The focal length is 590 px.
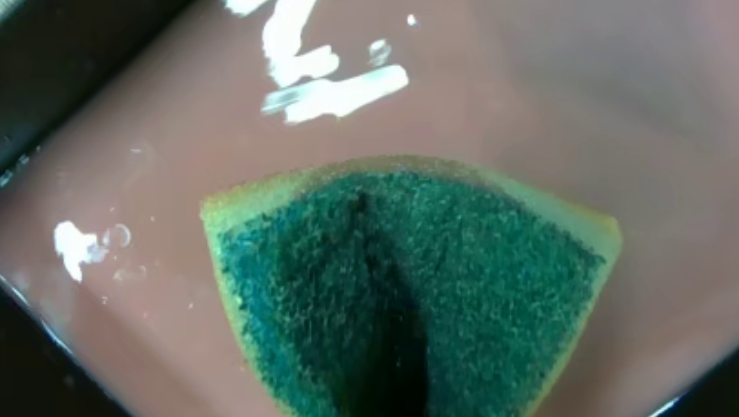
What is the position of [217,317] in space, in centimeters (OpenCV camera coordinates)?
(-4.3, 3.1, 17.0)

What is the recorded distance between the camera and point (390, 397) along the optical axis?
7.2 centimetres

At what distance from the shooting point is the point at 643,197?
162mm

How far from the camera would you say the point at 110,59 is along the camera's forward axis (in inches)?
6.18

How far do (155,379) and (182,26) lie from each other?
0.099 m

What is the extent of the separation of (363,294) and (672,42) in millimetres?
132

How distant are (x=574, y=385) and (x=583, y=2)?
10.8cm

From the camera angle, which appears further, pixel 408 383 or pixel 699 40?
pixel 699 40

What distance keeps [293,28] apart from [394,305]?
10.9cm

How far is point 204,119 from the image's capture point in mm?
165

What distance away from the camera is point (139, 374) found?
0.567 feet

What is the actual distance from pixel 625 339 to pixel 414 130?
0.086 m

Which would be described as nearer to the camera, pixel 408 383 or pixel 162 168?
pixel 408 383

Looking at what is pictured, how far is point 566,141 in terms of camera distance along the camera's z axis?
0.531ft

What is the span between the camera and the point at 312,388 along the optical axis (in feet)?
0.233

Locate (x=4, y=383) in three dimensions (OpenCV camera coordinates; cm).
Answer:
(-9.1, 4.4, 15.1)

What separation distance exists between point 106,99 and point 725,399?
189mm

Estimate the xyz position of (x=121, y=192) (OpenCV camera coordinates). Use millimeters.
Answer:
(-68, -4, 168)

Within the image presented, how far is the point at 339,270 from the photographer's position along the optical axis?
0.241ft

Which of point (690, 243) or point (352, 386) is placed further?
point (690, 243)

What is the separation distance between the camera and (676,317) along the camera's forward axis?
16.5cm
